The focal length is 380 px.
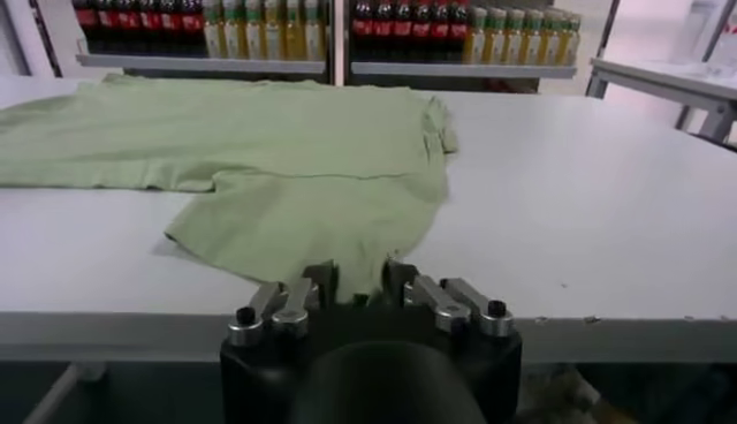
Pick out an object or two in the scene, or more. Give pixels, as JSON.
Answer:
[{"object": "shirt", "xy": [288, 150]}]

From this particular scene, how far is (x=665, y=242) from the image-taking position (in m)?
0.30

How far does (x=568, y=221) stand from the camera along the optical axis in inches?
12.74

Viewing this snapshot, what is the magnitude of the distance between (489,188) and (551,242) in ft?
0.29

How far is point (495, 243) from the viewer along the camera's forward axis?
0.29 m

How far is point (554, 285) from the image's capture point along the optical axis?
0.26 metres

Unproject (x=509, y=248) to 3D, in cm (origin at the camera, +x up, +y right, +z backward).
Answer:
(-2.7, 10.5, -28.9)

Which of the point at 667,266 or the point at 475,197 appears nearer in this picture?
the point at 667,266

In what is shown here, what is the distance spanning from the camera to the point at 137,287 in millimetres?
231

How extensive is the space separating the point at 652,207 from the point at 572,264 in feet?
0.48

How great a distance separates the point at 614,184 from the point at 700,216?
2.94 inches

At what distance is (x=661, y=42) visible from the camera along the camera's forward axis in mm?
2039

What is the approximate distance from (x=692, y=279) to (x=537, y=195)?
134 mm

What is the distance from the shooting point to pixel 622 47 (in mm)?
2043

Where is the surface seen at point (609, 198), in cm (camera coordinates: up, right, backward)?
(1.4, 23.0, -36.3)

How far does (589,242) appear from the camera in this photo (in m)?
0.30
